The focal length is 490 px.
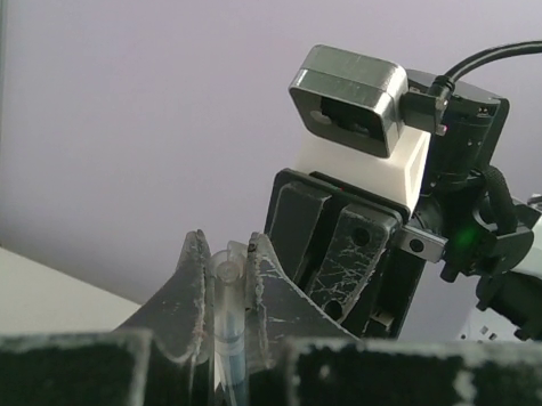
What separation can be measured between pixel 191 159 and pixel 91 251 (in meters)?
0.29

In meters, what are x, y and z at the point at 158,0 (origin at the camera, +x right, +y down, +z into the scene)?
(-0.173, -0.310, 0.728)

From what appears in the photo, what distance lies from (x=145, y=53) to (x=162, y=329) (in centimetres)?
75.7

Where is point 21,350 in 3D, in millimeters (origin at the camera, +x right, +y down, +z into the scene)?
(-17, 10, 33)

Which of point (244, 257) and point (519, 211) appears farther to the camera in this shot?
point (519, 211)

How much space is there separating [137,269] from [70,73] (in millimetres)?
374

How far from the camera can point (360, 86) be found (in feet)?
0.61

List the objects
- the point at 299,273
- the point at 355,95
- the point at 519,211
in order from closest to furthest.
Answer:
1. the point at 355,95
2. the point at 299,273
3. the point at 519,211

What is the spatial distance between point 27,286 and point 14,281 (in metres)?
0.03

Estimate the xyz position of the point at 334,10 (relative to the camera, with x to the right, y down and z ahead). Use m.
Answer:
(0.088, -0.266, 0.675)

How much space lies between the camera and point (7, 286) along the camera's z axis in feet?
2.50

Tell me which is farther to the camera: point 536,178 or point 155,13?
point 155,13

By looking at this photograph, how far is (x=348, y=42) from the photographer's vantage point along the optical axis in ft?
2.25

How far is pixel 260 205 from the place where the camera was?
81.3cm

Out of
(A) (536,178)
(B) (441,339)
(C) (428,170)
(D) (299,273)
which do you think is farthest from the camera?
(B) (441,339)

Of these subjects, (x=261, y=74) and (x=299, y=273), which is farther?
(x=261, y=74)

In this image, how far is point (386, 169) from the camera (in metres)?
0.20

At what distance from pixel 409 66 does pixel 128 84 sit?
1.441 feet

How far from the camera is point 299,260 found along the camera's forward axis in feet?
0.69

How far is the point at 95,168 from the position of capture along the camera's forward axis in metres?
0.86

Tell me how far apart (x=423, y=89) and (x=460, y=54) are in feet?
1.72

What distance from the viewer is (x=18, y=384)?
3.1 centimetres

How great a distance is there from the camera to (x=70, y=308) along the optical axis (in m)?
0.77
